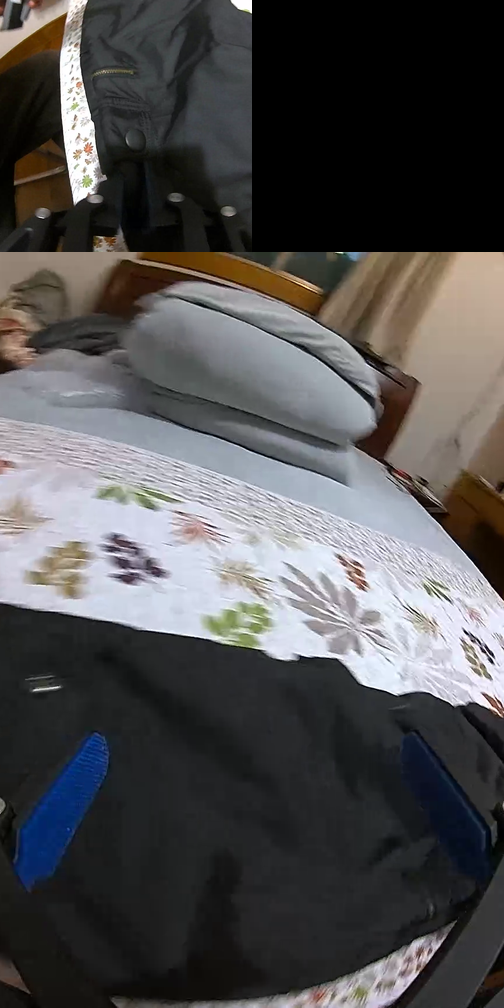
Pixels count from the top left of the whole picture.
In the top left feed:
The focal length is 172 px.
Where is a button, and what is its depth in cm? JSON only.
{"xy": [135, 139], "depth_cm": 13.3}
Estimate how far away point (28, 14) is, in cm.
21.5
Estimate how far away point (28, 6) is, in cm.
19.9
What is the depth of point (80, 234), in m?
0.06
